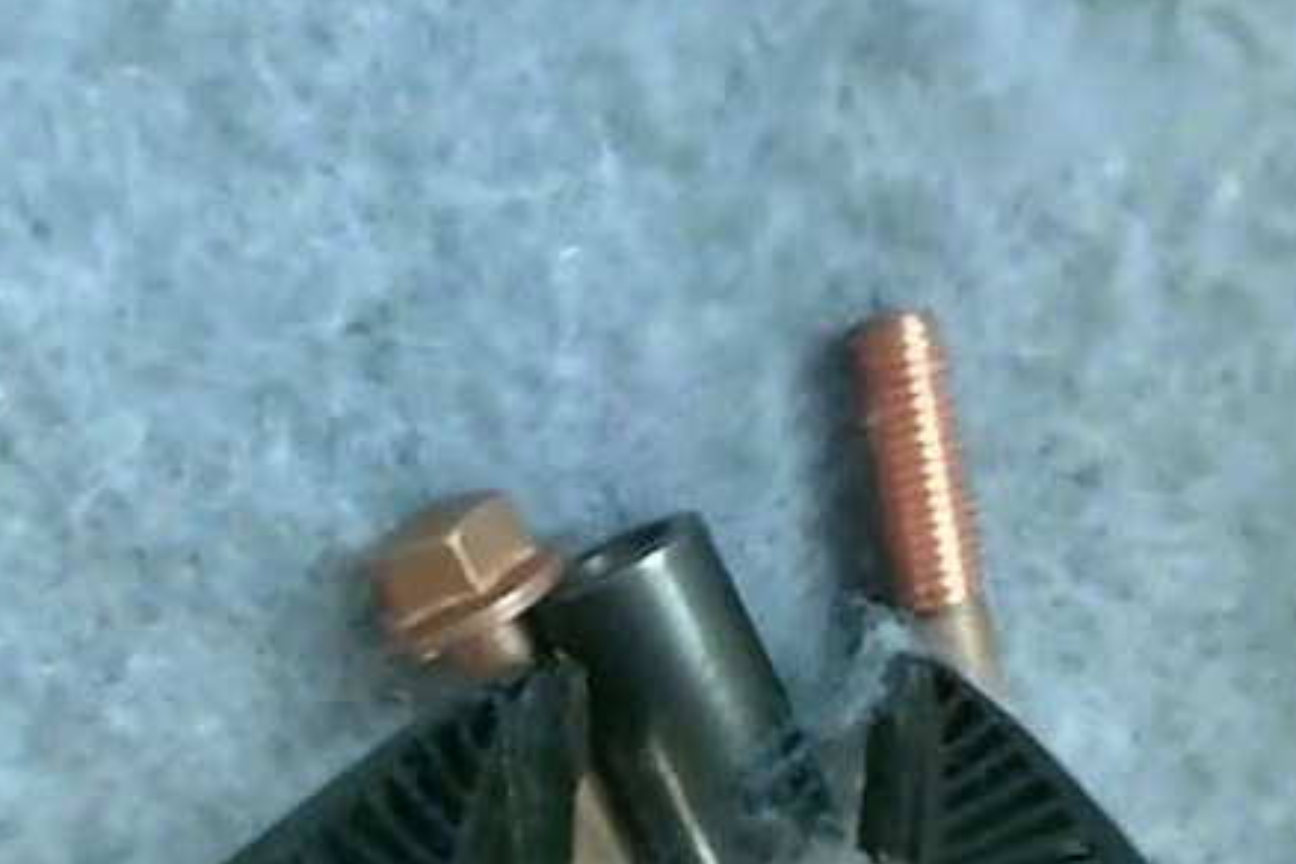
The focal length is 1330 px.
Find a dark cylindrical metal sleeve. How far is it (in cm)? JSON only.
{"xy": [699, 750], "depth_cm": 11.5}
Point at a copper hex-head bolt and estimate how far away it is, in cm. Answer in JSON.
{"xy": [930, 528], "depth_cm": 12.1}
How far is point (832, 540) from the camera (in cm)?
12.8
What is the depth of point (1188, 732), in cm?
13.1
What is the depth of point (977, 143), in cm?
12.3
